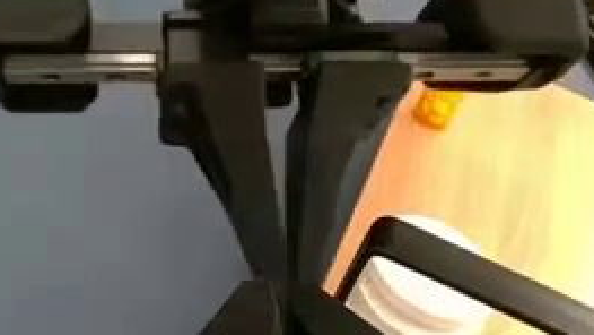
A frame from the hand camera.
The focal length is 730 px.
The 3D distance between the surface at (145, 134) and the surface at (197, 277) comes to 106 mm.
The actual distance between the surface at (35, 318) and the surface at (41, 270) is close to 27 mm.
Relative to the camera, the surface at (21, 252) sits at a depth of 326 mm.
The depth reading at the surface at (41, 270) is 322 mm.
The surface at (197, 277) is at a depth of 350 mm.
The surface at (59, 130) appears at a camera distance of 398 mm.
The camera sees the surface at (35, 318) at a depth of 302 mm.
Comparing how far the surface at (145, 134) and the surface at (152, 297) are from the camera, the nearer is the surface at (152, 297).
